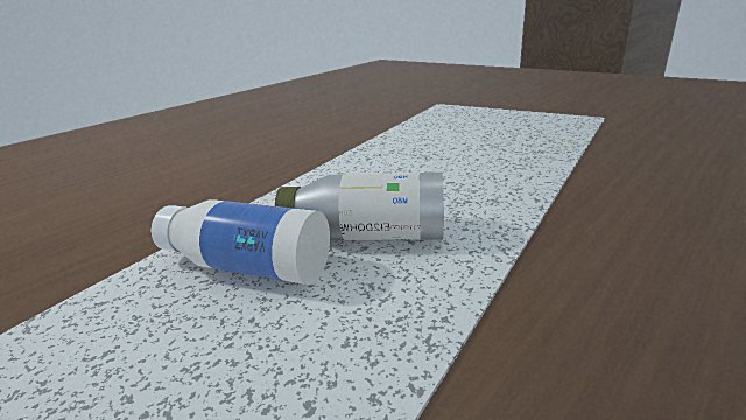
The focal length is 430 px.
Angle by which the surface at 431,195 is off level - 46°
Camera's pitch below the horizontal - 27°
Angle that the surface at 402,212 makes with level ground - 74°
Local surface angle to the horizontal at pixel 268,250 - 68°
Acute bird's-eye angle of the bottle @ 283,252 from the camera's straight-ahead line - 69°
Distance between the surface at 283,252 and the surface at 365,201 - 0.065 m
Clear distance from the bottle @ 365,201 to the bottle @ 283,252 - 0.005 m
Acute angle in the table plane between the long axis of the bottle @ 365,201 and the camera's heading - 82°
